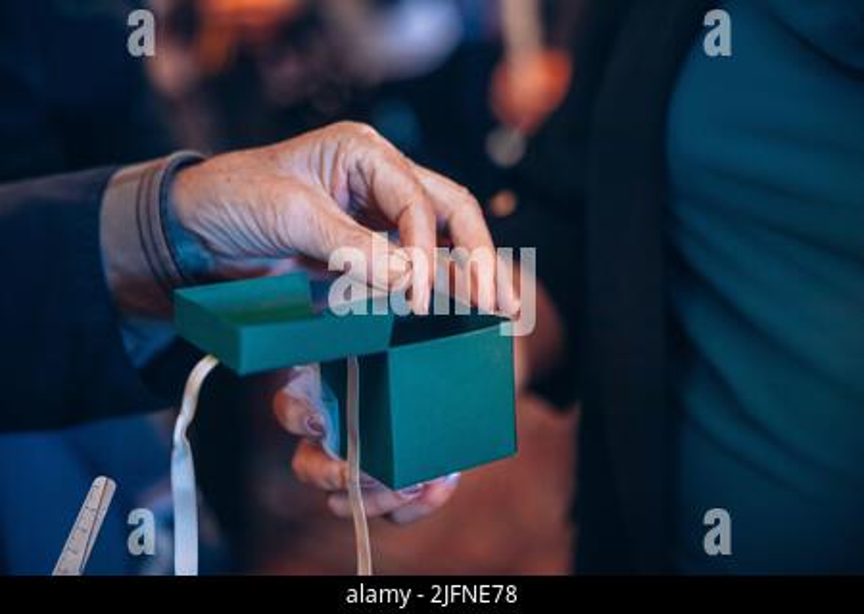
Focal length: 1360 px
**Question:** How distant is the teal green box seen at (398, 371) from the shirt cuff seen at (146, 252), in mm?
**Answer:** 151

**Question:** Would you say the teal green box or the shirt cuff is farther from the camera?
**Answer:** shirt cuff

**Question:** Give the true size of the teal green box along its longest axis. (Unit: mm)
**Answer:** 143

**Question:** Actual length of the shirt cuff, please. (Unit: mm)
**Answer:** 92

